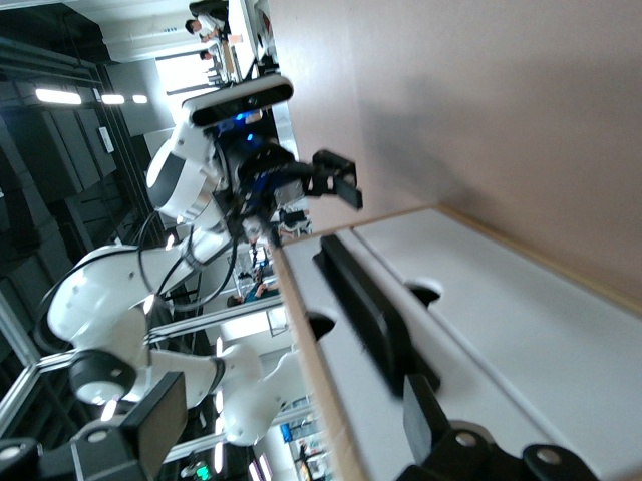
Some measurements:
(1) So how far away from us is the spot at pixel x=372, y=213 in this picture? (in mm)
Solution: 729 mm
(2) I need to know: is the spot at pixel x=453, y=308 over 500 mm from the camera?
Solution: no
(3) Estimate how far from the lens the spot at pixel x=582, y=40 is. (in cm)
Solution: 23.0 cm
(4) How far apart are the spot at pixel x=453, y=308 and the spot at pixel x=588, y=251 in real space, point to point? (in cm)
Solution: 10.3 cm
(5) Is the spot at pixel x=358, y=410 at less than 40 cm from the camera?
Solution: yes
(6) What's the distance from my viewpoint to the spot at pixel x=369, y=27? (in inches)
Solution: 20.6 in
